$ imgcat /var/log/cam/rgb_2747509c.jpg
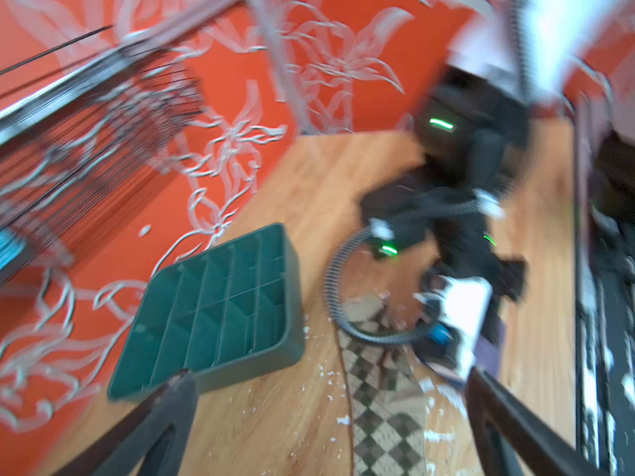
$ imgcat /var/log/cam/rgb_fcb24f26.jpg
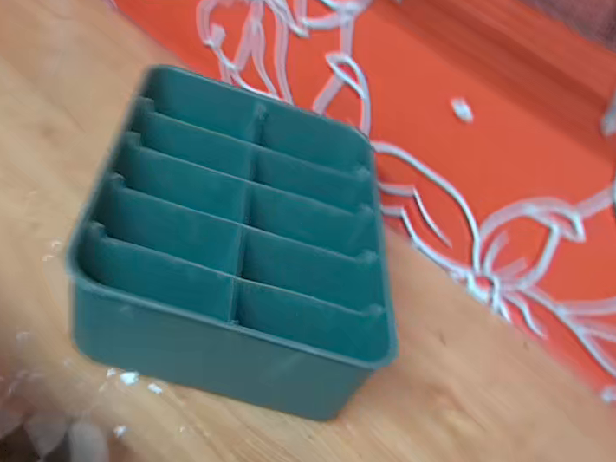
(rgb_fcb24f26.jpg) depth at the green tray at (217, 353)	39 cm
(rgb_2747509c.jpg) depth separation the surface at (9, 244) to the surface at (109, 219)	20 cm
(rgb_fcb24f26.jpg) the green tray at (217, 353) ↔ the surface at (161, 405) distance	6 cm
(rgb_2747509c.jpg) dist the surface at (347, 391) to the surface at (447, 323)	19 cm
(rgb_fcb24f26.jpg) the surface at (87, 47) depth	74 cm
